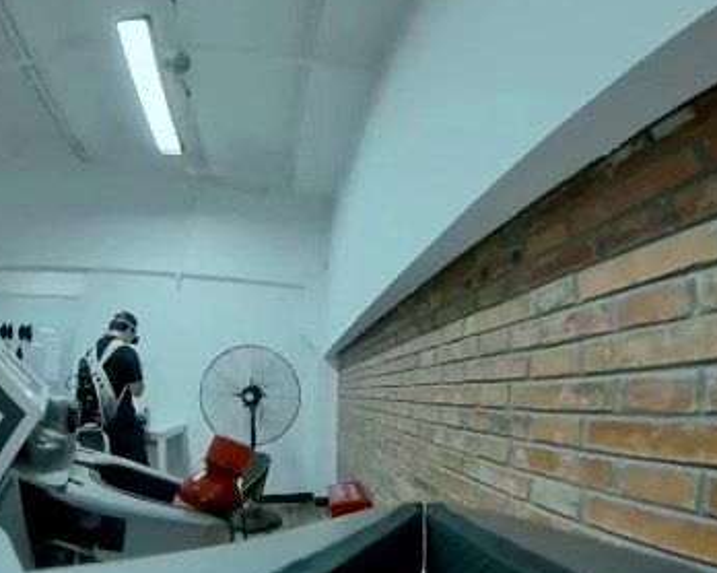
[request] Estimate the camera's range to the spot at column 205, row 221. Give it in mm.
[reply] 3259 mm
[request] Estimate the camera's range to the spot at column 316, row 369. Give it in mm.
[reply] 2922 mm
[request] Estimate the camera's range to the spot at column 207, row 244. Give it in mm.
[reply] 3186 mm
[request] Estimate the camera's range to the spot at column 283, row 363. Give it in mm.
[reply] 2600 mm
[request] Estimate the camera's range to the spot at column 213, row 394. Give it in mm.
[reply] 2378 mm
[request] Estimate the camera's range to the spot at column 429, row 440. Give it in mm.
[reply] 836 mm
